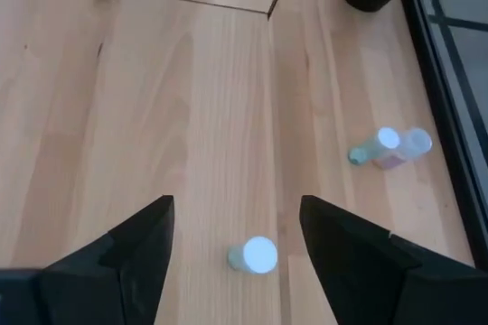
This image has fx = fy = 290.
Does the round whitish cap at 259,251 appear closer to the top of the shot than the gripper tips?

no

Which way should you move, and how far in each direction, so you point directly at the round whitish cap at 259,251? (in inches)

right by 1.1 in / down by 3.2 in

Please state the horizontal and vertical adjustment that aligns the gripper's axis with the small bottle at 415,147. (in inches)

right by 9.1 in / down by 1.9 in

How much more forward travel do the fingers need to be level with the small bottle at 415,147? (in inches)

8.8 in

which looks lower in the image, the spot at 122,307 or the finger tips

the spot at 122,307

